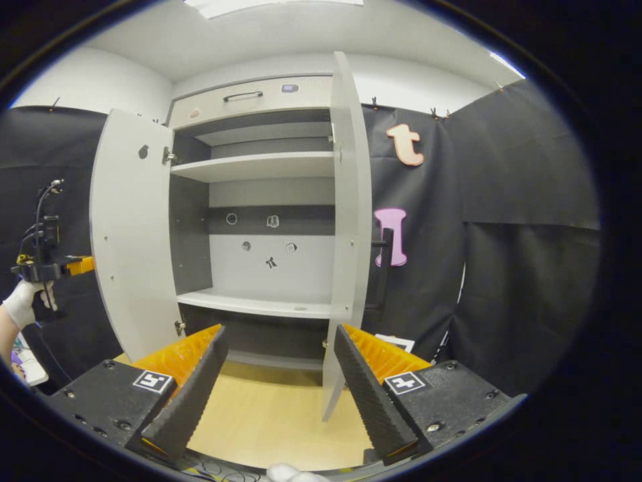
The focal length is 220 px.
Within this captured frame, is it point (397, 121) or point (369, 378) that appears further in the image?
point (397, 121)

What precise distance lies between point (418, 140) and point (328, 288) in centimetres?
103.7

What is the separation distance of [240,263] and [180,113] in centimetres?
68.4

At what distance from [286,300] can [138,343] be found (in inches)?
19.64

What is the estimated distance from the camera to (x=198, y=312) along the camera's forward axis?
2.092 feet

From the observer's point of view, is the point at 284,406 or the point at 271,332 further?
the point at 271,332

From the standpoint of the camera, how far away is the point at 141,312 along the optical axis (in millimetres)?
376

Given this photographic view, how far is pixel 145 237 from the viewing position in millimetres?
412

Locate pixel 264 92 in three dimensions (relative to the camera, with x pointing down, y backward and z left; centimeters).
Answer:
(-48.1, -45.3, 13.1)

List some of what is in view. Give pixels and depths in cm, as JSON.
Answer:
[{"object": "drawer", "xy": [253, 100], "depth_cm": 45.4}, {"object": "grey shoe cabinet", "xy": [259, 201], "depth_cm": 79.8}]

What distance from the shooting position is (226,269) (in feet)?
2.67

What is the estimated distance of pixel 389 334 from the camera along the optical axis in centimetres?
109.5

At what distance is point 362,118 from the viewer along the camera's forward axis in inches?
8.91

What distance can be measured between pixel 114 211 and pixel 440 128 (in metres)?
1.58

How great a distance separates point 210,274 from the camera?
801 mm

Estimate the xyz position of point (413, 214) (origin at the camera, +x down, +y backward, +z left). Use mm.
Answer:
(-153, -1032, -484)

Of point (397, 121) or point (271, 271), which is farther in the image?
point (397, 121)

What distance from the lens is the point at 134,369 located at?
0.164 ft
